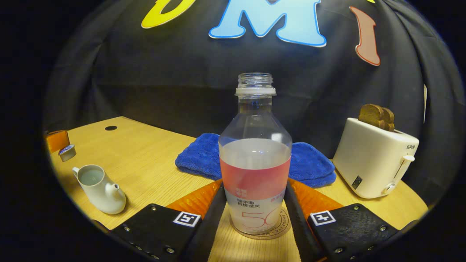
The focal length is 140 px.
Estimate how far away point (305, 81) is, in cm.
36.2
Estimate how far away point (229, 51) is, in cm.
34.9
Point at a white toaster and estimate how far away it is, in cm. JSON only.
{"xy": [364, 155], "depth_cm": 21.3}
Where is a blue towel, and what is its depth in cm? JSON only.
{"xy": [197, 161], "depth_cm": 24.6}
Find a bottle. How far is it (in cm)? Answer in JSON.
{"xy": [256, 140], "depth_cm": 8.6}
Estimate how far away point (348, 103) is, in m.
0.37
